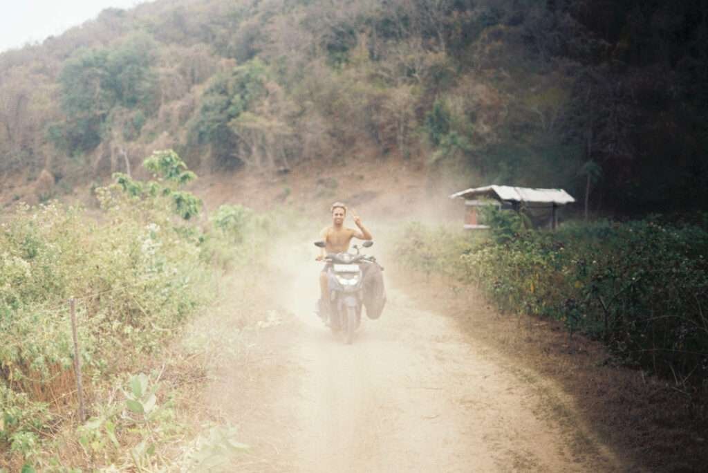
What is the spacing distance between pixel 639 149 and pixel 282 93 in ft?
88.8

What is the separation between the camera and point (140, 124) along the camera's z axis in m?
33.6

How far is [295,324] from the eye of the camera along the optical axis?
8805 millimetres

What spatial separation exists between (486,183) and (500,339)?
2492 cm

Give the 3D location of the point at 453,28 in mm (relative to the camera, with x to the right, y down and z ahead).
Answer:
(8165, -17035, 42438)

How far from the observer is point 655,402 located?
5301 millimetres

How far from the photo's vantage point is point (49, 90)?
30.1ft

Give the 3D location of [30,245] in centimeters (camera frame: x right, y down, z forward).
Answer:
(-407, 11, 652)

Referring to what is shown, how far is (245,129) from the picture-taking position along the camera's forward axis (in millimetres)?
42688

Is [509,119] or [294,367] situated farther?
[509,119]

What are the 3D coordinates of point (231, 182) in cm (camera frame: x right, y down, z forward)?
(-1057, -464, 4500)

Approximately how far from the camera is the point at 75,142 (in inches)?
497

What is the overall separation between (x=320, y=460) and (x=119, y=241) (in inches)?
181

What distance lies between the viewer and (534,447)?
4703 millimetres

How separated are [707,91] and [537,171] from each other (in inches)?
460

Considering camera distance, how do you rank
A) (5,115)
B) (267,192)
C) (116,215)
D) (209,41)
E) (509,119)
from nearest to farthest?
(5,115), (116,215), (509,119), (267,192), (209,41)

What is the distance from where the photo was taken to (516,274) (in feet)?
31.8

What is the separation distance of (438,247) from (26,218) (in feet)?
34.8

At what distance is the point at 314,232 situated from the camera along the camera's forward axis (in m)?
25.5

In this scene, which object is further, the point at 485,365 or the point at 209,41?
the point at 209,41

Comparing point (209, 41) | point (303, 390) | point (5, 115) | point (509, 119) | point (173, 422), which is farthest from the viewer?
point (209, 41)

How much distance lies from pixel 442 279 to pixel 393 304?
78.7 inches
